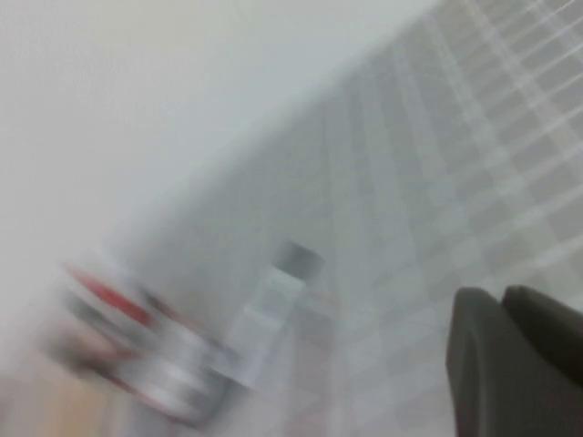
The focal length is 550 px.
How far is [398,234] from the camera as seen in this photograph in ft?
1.498

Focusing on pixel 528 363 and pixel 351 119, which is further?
pixel 351 119

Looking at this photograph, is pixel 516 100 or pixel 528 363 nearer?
pixel 528 363

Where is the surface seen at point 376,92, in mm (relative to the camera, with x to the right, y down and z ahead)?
(112, -161, 669)

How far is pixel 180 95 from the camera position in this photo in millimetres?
787

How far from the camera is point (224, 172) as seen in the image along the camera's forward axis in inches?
34.81

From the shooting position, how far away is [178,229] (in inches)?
35.15

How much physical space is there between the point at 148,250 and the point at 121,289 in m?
0.426

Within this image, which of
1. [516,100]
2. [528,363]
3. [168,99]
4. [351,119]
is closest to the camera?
[528,363]

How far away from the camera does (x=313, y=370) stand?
17.17 inches

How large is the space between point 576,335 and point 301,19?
2.310 feet

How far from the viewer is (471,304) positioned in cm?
10.5

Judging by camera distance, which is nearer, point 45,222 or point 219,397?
point 219,397

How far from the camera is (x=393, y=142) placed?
1.837 feet

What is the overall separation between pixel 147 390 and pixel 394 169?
30.1 centimetres

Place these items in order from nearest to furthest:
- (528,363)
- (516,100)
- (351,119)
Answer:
(528,363), (516,100), (351,119)

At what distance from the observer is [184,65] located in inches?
29.90

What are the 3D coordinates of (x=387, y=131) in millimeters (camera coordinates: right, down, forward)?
(110, -99, 584)

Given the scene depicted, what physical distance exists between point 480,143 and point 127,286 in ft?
1.133

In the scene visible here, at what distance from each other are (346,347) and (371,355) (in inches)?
1.12

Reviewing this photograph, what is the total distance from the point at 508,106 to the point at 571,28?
0.090 m

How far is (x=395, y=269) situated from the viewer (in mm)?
433

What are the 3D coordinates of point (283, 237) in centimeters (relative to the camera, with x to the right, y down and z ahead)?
(0.0, 1.4, 60.7)
